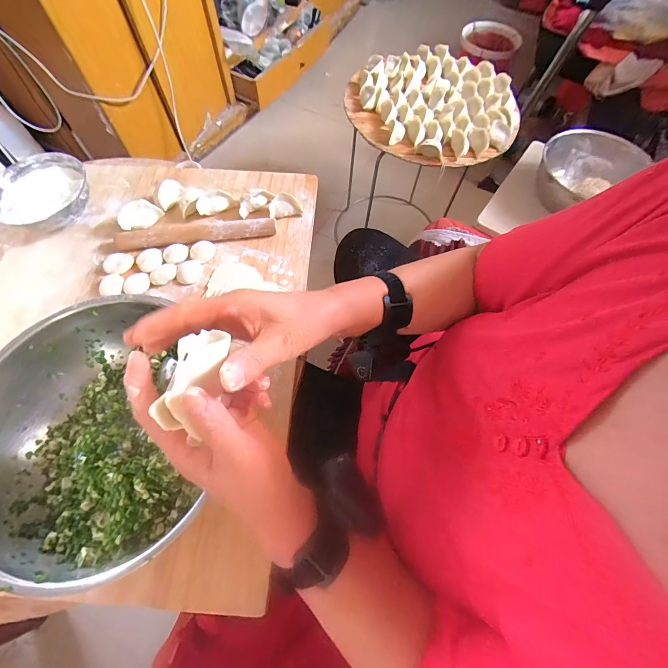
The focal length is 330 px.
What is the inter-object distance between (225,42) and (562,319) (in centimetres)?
156.6

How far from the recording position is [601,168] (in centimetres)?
71.3

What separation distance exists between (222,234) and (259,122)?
4.016 ft

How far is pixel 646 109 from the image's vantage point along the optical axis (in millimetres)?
988

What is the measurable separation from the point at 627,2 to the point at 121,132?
148.2 centimetres

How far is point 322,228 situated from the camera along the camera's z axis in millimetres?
1225

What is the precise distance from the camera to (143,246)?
51.8 cm

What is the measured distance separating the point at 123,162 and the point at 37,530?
61.8 centimetres

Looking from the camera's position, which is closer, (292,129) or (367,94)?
(367,94)

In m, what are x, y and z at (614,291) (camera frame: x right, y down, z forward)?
(0.168, -0.026, 0.196)

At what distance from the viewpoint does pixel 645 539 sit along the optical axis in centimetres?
14.5

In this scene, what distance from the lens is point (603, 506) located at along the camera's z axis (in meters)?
0.164

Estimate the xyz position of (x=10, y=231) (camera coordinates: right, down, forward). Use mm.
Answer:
(-586, -186, 592)

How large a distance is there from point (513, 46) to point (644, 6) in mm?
550

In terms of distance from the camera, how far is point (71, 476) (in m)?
0.350

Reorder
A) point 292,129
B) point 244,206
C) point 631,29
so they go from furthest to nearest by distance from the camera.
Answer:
1. point 292,129
2. point 631,29
3. point 244,206

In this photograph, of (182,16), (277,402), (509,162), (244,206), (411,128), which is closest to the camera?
(277,402)

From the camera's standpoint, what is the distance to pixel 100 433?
0.348 meters

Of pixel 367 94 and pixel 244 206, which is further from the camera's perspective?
pixel 367 94

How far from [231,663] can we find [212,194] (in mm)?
664

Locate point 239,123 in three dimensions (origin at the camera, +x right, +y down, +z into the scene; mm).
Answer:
(-405, -907, 1407)

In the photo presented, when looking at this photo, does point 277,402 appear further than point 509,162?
No

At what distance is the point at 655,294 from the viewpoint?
176 mm
